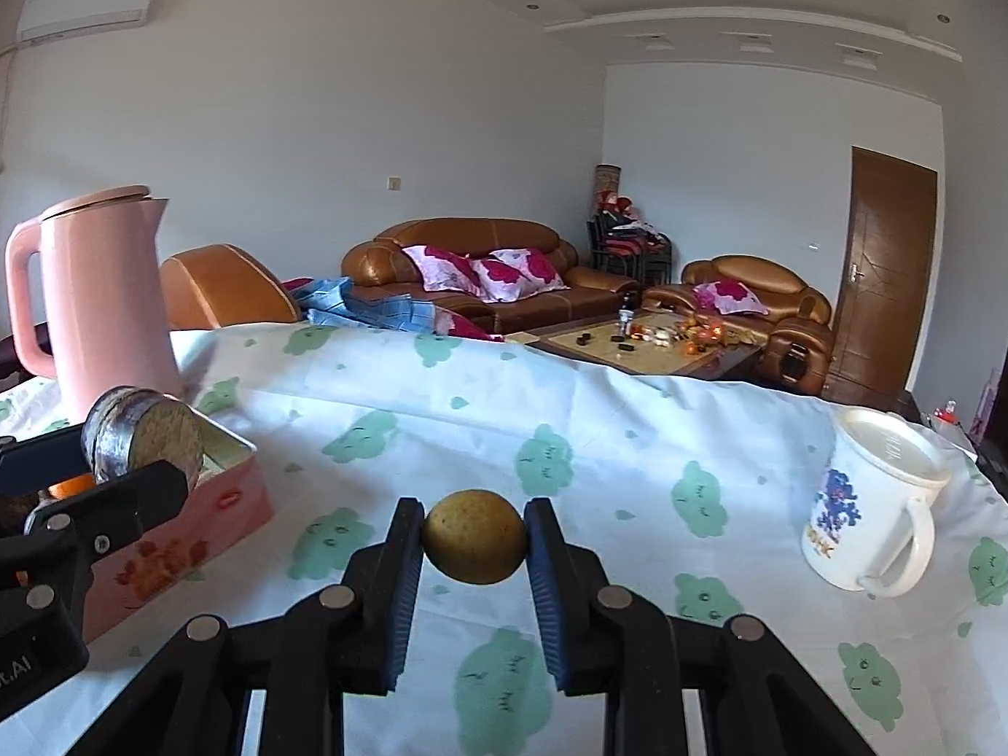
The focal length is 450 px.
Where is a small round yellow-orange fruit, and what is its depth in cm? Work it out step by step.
Position in the image: (474, 537)
Endpoints: (473, 489), (473, 584)
Apparent size = 584 - 489 = 95 px
True size ≈ 2.4 cm
Distance from the camera = focal length × true size / apparent size = 450 × 2.4 / 95 = 11.4 cm
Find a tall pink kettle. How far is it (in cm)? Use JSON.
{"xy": [98, 340], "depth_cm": 29.1}
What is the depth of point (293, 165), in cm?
222.9
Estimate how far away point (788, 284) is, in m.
2.838
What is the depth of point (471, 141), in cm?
300.2
